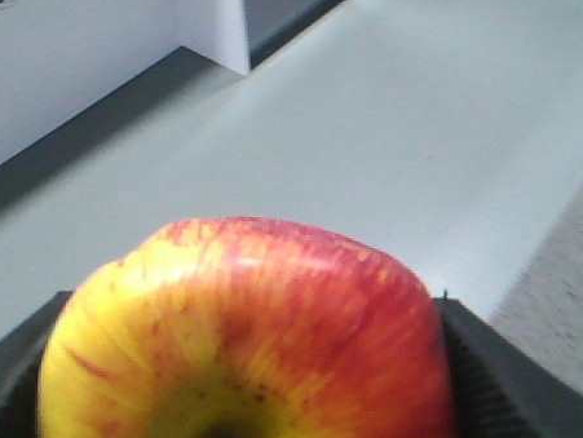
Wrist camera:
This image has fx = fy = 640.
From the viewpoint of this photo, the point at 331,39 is 2.25 metres away.
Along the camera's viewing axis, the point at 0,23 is 1.66 metres out.
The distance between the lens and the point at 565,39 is 2.21 metres.
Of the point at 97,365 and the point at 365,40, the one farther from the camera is the point at 365,40.
